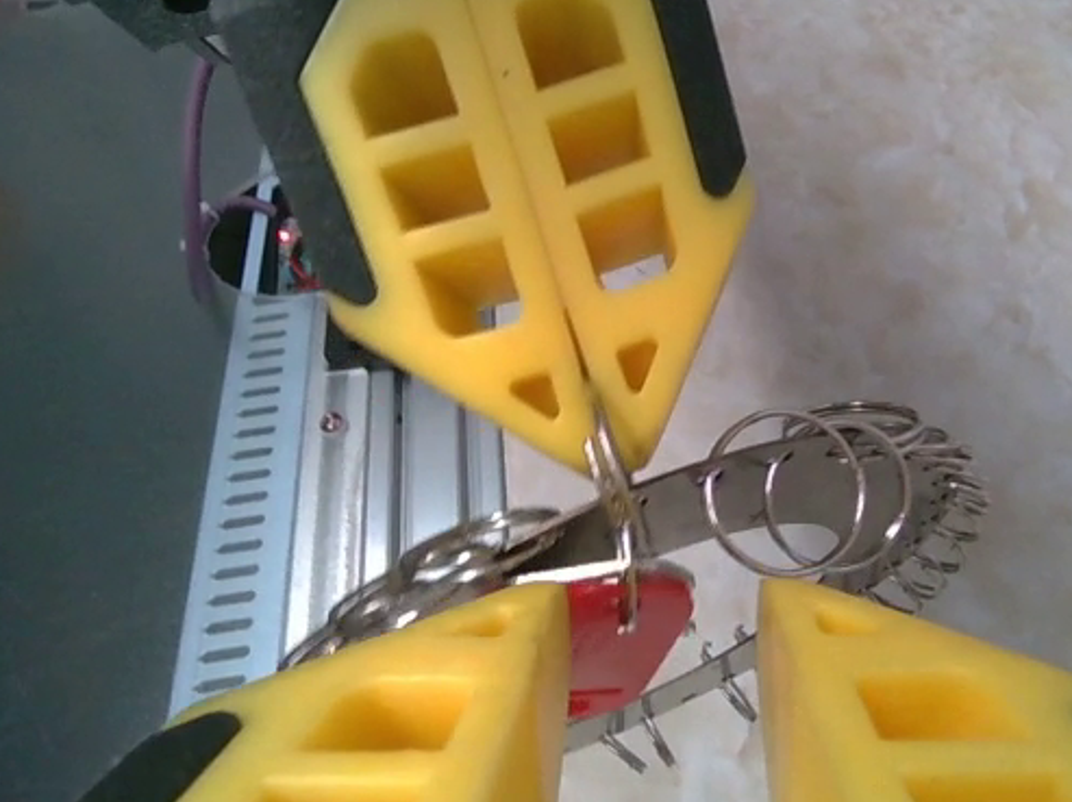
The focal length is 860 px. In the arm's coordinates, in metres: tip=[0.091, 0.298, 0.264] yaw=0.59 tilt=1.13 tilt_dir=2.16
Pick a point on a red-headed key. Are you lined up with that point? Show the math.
Red-headed key: pixel (625, 635)
Going straight down, the gripper lands: below the image
Error right in the image ≈ -0.006 m
Error up in the image ≈ 0.006 m
Image right, in the arm's axes = (cos(yaw), sin(yaw)) = (cos(0.59), sin(0.59)) = (0.831, 0.556)
Image up, in the arm's axes = (-sin(yaw), cos(yaw)) = (-0.556, 0.831)
Move = error right × image right + error up × image up = -0.006 × (0.831, 0.556) + 0.006 × (-0.556, 0.831) = (-0.008, 0.002) m
Goal = tip + move = (0.091, 0.298) + (-0.008, 0.002) = (0.083, 0.300) m
Length of the move = √((-0.008)² + 0.002²) = 0.008 m
Lined up (within 0.02 m)? 0.008 < 0.02, so yes
